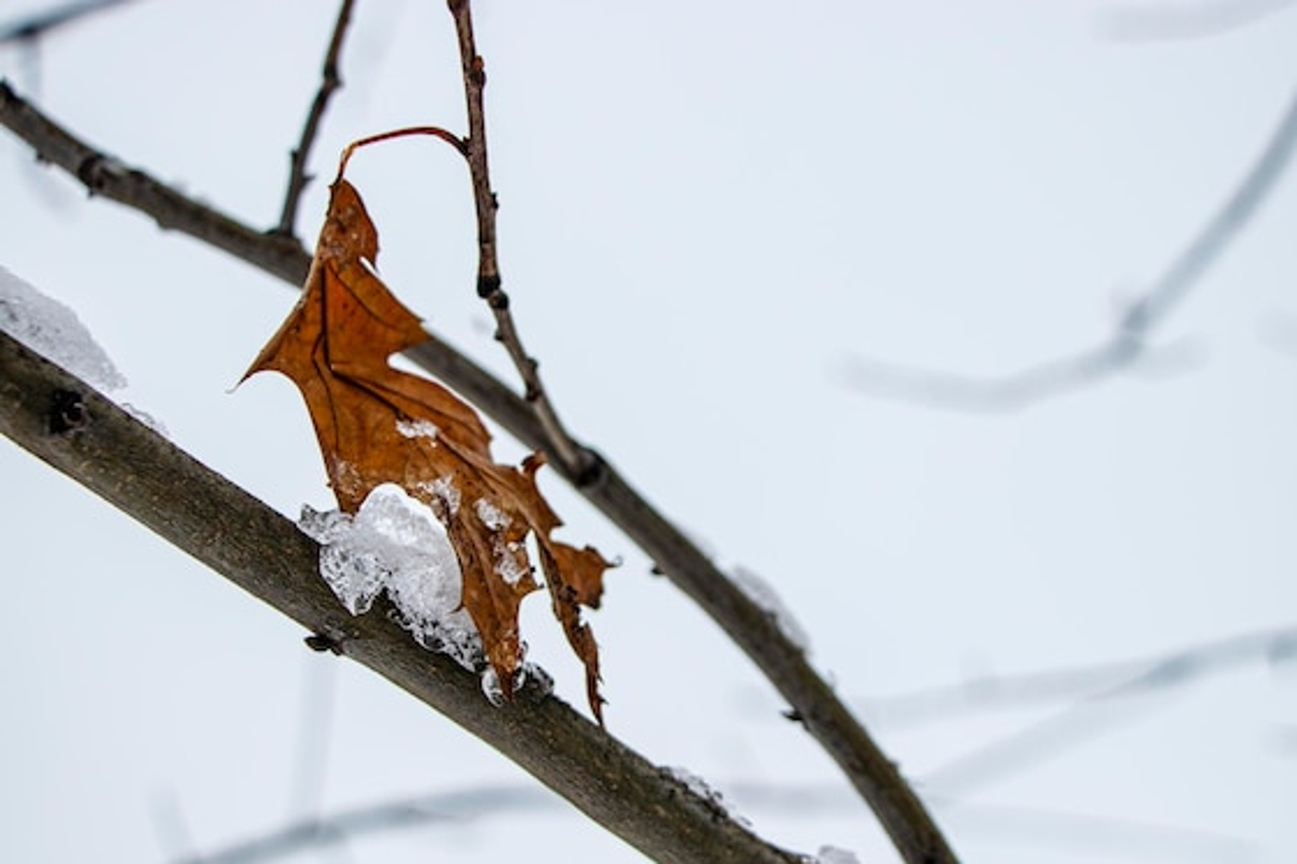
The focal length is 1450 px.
The maximum extent of the snow clump seen at (397, 568) is roughly 1.6in.
distance from the dry oak leaf seen at (424, 443) to the snow clump seen at (397, 568) is roughly 1.1in
